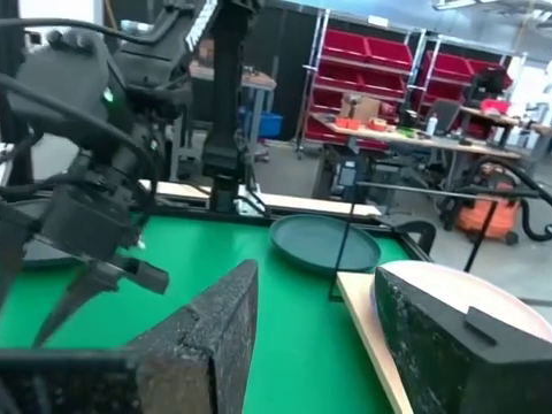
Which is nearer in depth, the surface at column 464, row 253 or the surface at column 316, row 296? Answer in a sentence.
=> The surface at column 316, row 296 is the nearer one.
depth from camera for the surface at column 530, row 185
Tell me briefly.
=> Roughly 2.77 m from the viewpoint.
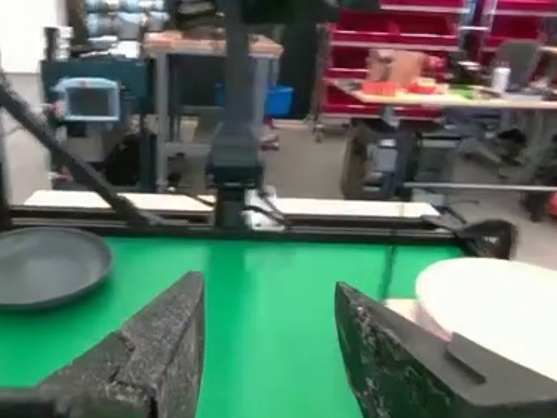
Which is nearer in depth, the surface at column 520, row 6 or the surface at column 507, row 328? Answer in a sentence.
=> The surface at column 507, row 328 is the nearer one.
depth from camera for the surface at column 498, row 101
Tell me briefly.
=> Roughly 2.86 m from the viewpoint.
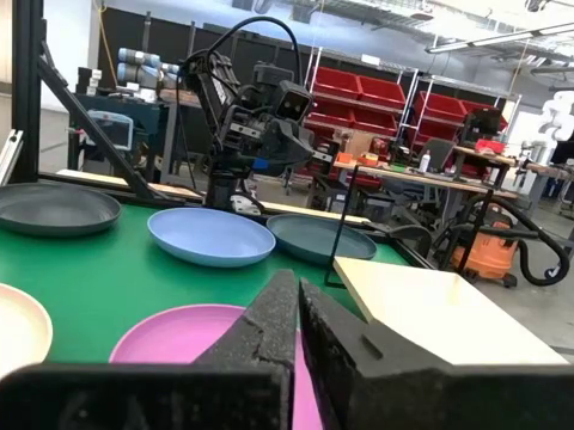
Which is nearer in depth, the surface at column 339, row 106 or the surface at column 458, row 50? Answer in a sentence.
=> The surface at column 339, row 106 is the nearer one.
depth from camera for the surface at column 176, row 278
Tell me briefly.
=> Roughly 0.46 m from the viewpoint.
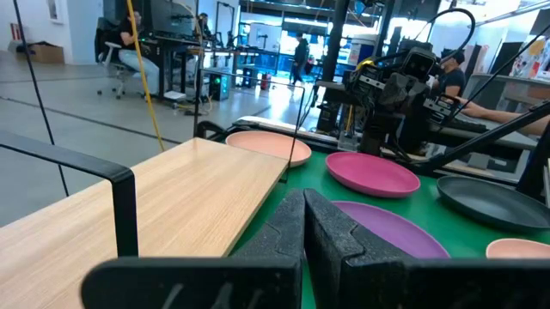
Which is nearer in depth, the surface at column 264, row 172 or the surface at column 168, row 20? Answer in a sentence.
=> The surface at column 264, row 172 is the nearer one.
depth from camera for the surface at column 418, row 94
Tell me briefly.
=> Roughly 0.51 m from the viewpoint.
